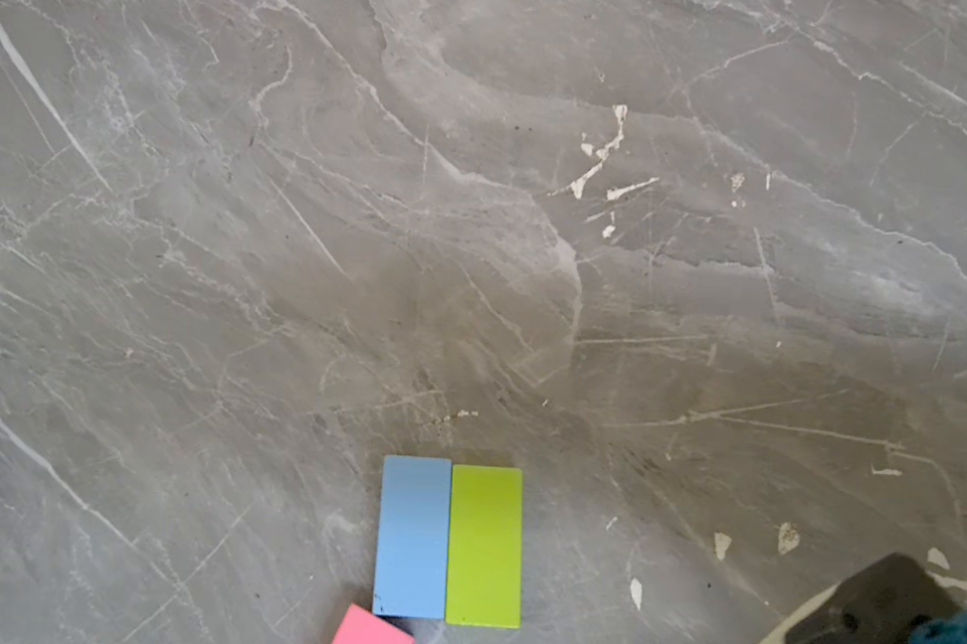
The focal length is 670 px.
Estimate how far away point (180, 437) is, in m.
0.30
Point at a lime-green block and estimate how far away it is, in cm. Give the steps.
Position in the image: (485, 491)
Endpoints: (449, 545), (521, 548)
Apparent span = √((521 − 449)² + (548 − 545)²) = 72 px
Real span ≈ 3.0 cm
Distance = focal length × real span ÷ apparent span = 670 × 3.0 ÷ 72 = 27.9 cm
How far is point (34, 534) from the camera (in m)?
0.28
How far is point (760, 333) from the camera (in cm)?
32.2
